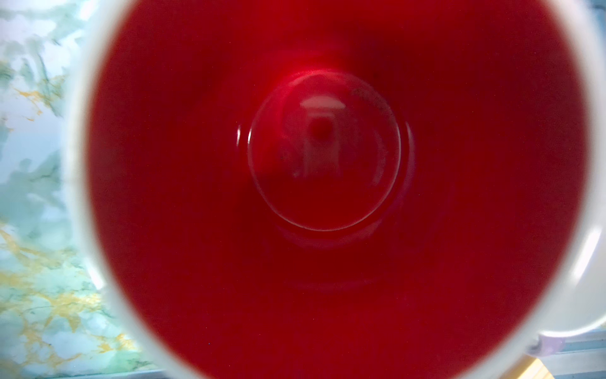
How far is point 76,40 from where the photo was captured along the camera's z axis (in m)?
0.180

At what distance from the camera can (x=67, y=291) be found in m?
0.183

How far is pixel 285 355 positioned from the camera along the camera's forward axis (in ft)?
0.167

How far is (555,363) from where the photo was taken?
206mm

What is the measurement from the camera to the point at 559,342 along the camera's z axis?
8.10 inches

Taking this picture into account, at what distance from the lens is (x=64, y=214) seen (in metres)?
0.183

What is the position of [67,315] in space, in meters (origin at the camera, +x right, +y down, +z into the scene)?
(-0.213, 0.111, 0.184)

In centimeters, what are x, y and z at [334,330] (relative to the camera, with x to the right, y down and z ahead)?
(0.6, 4.0, 6.0)

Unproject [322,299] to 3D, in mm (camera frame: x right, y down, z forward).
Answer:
(3, 38, 71)

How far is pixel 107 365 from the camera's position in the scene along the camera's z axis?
18.8cm

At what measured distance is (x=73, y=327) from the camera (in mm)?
185

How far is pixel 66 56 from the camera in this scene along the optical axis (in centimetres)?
18.1

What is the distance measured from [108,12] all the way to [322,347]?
80mm
